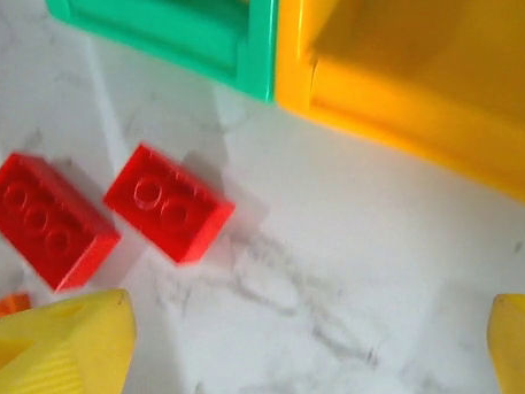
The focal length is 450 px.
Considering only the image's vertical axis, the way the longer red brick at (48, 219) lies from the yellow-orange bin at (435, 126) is down.
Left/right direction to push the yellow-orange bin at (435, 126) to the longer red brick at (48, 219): left.
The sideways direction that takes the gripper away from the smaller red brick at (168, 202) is right.
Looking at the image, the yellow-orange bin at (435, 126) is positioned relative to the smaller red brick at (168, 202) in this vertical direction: up.
